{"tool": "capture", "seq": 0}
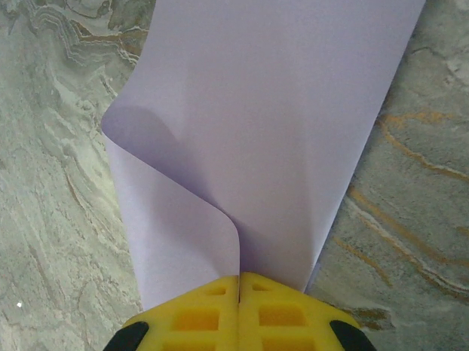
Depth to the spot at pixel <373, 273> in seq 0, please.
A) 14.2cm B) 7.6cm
B

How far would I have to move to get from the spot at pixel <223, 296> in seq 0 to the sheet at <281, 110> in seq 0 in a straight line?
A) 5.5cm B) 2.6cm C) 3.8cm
A

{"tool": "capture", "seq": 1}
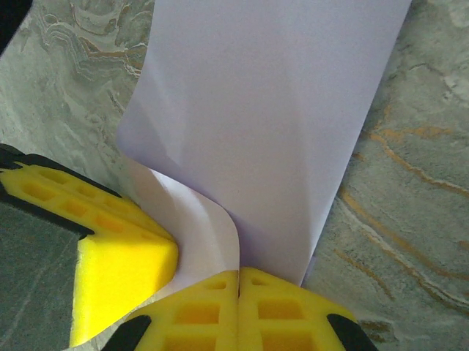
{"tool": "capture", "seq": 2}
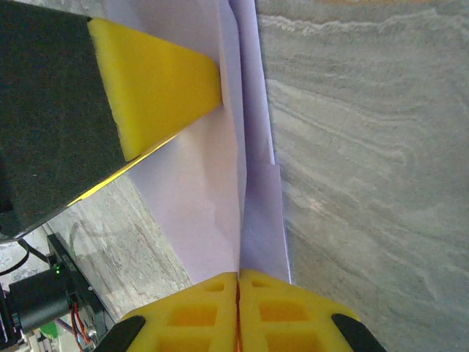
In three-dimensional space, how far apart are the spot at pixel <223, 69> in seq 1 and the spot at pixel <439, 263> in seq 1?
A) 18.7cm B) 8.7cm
B

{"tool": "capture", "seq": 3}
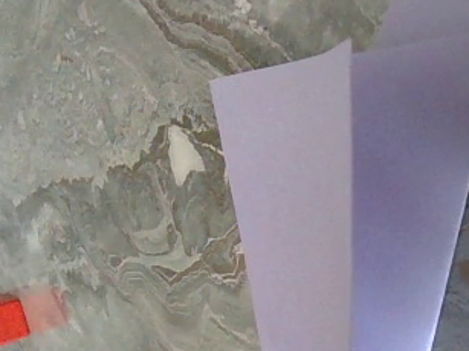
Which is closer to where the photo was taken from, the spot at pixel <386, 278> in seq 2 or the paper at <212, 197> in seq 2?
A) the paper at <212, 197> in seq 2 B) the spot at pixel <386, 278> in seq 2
B

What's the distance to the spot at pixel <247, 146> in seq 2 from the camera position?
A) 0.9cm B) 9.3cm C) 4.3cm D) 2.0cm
B

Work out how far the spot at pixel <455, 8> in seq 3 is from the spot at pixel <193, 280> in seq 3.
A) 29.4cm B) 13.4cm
B

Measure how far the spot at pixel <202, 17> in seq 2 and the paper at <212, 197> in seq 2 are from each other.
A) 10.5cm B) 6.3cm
B

